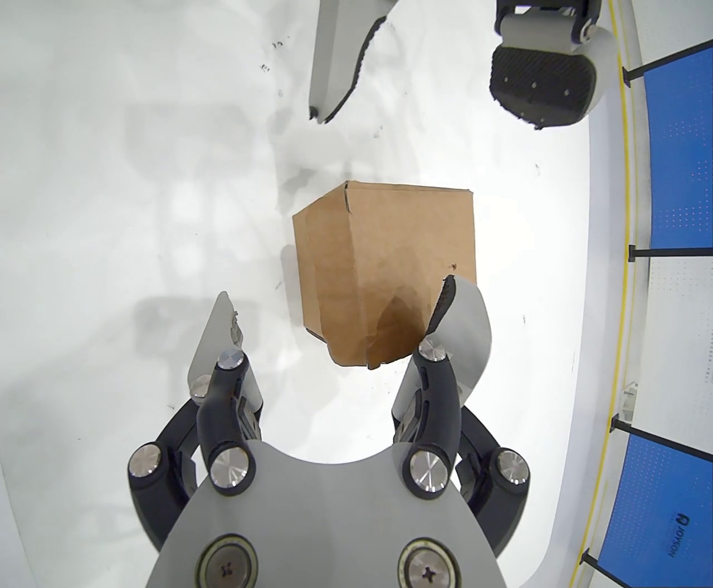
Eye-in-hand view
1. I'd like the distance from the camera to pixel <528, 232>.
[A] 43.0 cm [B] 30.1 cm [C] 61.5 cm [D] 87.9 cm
B
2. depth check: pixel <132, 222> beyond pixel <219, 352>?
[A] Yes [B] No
A
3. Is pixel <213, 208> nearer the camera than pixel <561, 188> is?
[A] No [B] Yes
B
